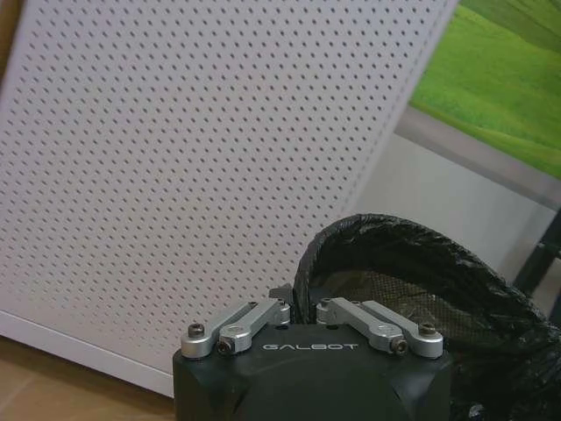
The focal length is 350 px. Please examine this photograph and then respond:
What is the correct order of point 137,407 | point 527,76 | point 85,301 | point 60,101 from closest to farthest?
point 60,101, point 85,301, point 137,407, point 527,76

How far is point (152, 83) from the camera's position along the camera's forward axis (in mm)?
484

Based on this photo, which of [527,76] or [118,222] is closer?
[118,222]

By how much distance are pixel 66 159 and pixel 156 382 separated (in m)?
0.389

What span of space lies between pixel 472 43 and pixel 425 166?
350 mm

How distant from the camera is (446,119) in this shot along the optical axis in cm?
98.3

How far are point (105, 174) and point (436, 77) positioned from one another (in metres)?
0.887

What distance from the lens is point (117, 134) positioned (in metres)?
0.497

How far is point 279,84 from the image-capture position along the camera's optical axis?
48.7 centimetres

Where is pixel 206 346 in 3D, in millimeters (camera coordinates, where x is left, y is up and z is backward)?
(33, -58, -153)

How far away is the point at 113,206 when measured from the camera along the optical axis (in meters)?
0.519

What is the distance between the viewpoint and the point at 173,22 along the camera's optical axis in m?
0.468

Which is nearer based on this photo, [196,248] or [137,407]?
[196,248]

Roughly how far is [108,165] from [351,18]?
404mm

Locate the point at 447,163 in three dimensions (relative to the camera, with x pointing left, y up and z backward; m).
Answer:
(-0.487, 0.154, -1.011)

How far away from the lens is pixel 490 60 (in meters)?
0.952

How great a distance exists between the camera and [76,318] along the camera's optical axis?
558 millimetres

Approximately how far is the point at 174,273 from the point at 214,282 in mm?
63

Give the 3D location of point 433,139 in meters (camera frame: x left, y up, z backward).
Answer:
(-0.438, 0.222, -0.995)

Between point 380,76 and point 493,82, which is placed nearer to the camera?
point 380,76

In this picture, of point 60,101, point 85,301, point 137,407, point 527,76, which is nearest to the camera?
point 60,101

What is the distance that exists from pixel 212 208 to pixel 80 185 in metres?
0.199

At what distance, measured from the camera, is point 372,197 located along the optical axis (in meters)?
1.027
